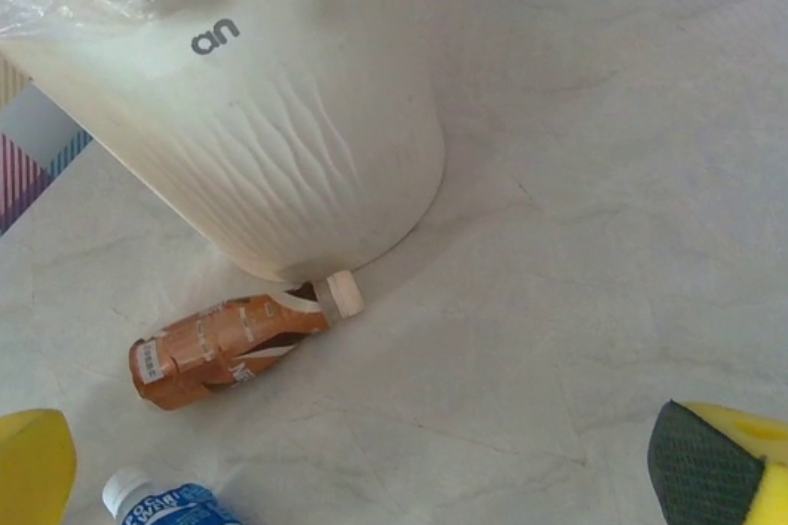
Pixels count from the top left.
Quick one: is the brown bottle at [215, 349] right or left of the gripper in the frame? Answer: left
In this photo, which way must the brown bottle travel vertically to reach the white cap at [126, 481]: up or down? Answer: down
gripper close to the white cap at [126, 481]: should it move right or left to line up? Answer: left
